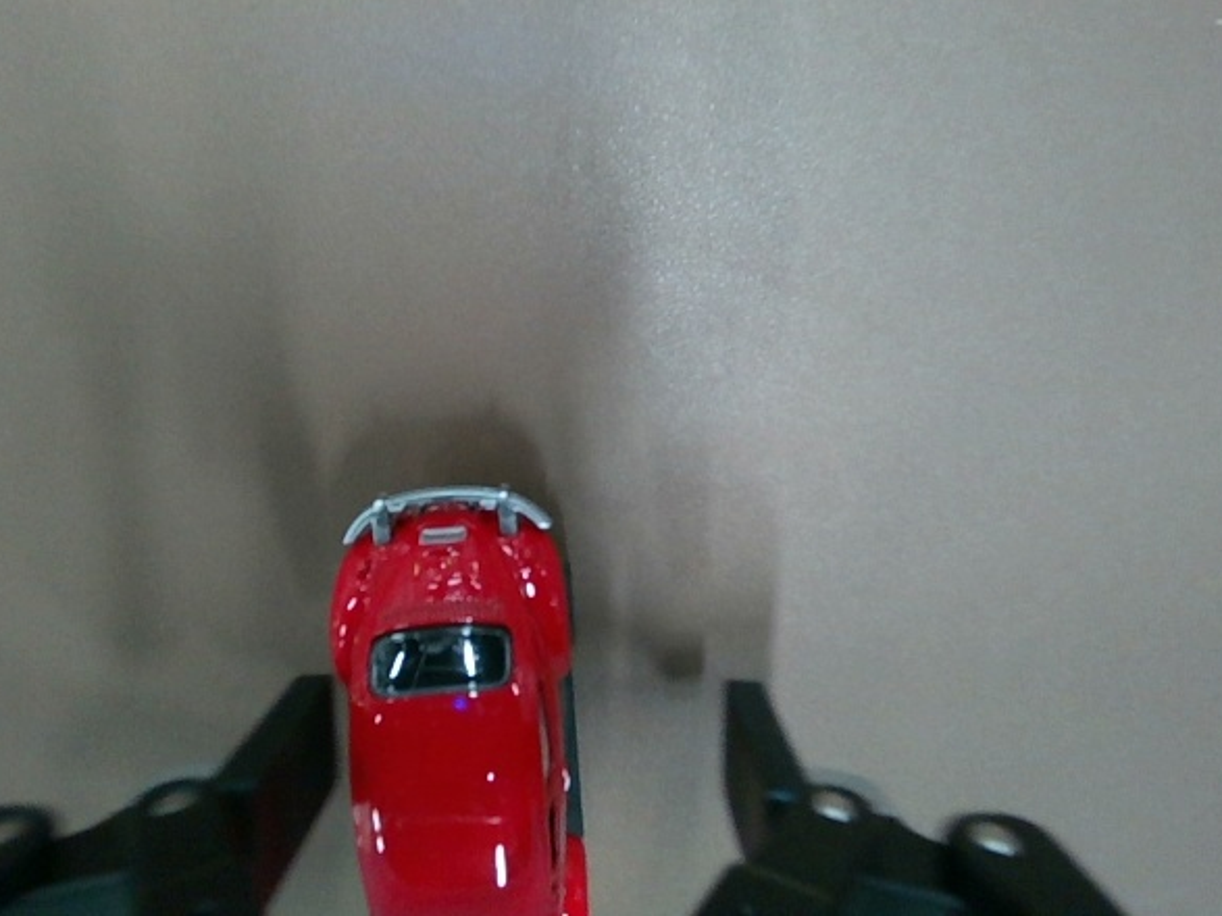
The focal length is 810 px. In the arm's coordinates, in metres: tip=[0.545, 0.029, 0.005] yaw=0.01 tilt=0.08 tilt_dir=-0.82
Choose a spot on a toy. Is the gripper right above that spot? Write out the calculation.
Toy: pixel (456, 719)
Spot straight below the gripper: (537, 712)
Gap right in the image ≈ -0.012 m
Gap up in the image ≈ 0.017 m
Image right, in the arm's axes = (cos(yaw), sin(yaw)) = (cos(0.01), sin(0.01)) = (1.000, 0.010)
Image up, in the arm's axes = (-sin(yaw), cos(yaw)) = (-0.010, 1.000)
Move = gap right * image right + gap up * image up = -0.012 * (1.000, 0.010) + 0.017 * (-0.010, 1.000) = (-0.012, 0.017) m
Target = tip + move = (0.545, 0.029) + (-0.012, 0.017) = (0.533, 0.046) m
Length of the move = sqrt((-0.012)^2 + 0.017^2) = 0.021 m
Lined up (within 0.02 m)? 0.021 >= 0.02, so no
